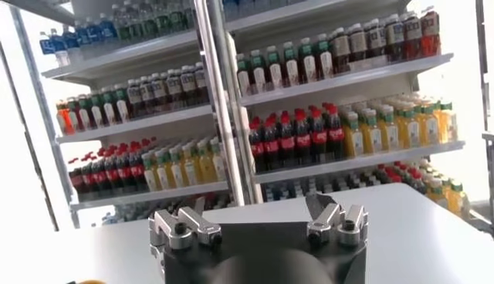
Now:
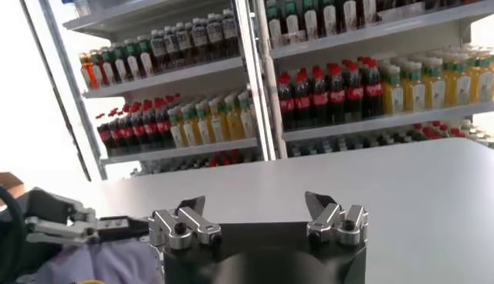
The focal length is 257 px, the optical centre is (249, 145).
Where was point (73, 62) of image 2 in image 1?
[51, 108]
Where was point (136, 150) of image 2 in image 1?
[109, 194]
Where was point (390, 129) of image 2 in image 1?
[356, 169]
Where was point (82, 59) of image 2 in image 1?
[58, 106]
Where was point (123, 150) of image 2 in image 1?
[96, 194]
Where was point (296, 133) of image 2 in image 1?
[266, 176]
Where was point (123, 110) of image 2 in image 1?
[98, 154]
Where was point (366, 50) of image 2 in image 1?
[327, 98]
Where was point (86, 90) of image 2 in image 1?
[60, 135]
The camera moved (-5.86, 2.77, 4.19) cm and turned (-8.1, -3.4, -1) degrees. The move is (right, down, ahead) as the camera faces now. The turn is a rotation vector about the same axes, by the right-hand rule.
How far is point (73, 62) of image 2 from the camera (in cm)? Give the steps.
Same point in image 1: (51, 108)
Lens distortion: small
Corrected for the turn = (51, 108) rotated by (8.1, 3.4, 1) degrees = (70, 69)
Shift in y = 69 - 62 = 7 px, too small to triangulate
Depth by eye ≈ 200.7 cm
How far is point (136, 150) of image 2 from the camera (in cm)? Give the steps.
Same point in image 1: (109, 194)
Lens distortion: small
Corrected for the turn = (109, 194) rotated by (8.1, 3.4, 1) degrees = (130, 154)
Shift in x = 130 - 136 = -6 px, too small to triangulate
Depth by eye ≈ 133.2 cm
